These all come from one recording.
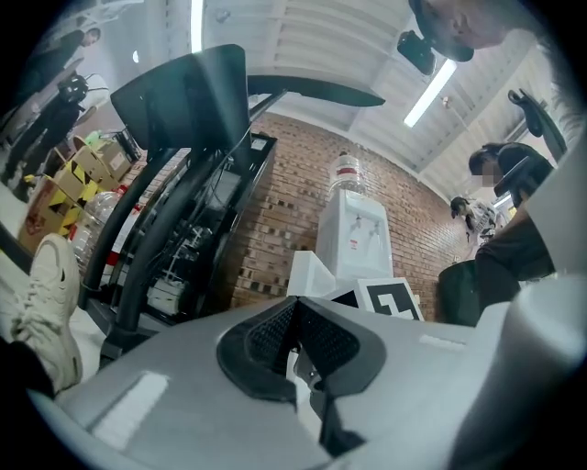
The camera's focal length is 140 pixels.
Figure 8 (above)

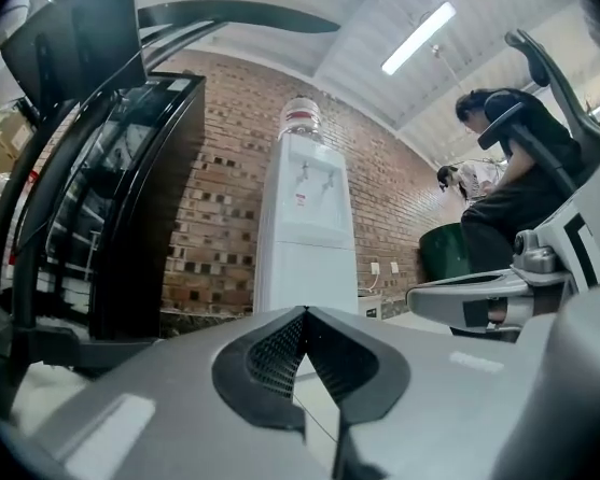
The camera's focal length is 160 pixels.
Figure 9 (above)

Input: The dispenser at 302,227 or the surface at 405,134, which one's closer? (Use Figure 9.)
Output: The dispenser at 302,227
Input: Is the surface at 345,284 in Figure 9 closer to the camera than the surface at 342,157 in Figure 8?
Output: Yes
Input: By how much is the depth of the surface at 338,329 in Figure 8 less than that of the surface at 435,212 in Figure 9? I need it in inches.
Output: 76.6 inches
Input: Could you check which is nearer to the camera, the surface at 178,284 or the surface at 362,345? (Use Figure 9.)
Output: The surface at 362,345
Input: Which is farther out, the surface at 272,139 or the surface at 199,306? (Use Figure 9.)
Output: The surface at 272,139
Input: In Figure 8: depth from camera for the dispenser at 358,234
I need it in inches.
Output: 23.6 inches
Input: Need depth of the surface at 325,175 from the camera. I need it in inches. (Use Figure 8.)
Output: 48.9 inches
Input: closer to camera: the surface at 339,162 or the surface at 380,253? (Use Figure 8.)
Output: The surface at 380,253
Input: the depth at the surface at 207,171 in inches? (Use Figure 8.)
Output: 11.9 inches
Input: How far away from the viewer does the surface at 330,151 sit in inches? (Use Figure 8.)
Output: 57.0 inches
